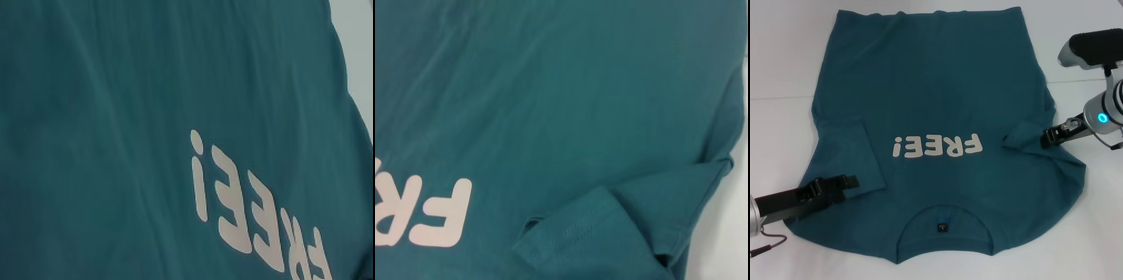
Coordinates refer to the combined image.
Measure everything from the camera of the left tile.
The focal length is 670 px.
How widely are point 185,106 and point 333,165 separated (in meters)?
0.24

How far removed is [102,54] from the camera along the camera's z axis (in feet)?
0.92

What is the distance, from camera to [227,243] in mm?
333

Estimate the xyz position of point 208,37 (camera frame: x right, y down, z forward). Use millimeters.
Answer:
(13, -62, 407)

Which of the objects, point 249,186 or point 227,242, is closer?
point 227,242

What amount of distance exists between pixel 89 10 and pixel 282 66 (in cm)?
27.1

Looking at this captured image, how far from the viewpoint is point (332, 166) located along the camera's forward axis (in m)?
0.55

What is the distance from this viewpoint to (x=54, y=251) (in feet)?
0.68

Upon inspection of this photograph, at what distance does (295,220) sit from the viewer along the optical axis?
1.415ft

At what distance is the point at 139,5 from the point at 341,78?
0.38 metres

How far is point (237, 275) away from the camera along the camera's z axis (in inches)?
13.05

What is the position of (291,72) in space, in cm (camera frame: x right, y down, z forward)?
(8.3, -5.3, 54.2)

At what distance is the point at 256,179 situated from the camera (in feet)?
1.30

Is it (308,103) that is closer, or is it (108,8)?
(108,8)

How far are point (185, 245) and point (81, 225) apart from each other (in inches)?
3.15

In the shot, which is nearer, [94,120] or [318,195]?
[94,120]

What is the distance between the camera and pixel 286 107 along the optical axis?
0.50m
